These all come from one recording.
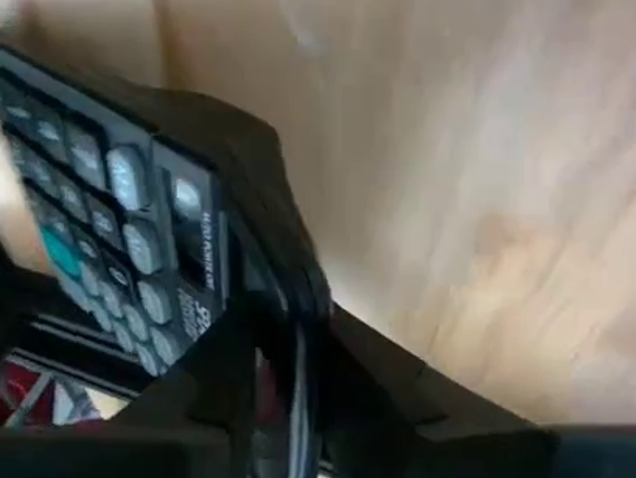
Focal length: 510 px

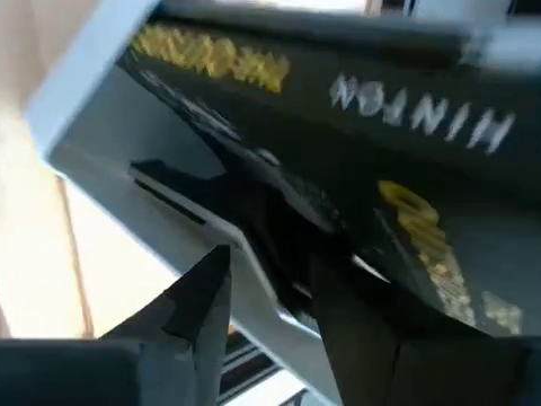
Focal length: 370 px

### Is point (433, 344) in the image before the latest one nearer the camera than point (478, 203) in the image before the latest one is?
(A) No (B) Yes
(A) No

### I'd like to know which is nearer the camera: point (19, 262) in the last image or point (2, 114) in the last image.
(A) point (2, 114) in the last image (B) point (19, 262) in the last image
(A) point (2, 114) in the last image

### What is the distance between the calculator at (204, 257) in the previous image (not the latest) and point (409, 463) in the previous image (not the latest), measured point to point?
2 in

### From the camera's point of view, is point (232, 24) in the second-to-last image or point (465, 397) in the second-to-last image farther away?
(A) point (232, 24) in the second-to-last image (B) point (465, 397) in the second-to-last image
(A) point (232, 24) in the second-to-last image

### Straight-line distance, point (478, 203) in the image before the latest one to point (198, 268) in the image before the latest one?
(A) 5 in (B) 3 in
(B) 3 in

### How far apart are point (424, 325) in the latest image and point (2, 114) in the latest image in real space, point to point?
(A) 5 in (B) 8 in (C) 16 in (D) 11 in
(B) 8 in

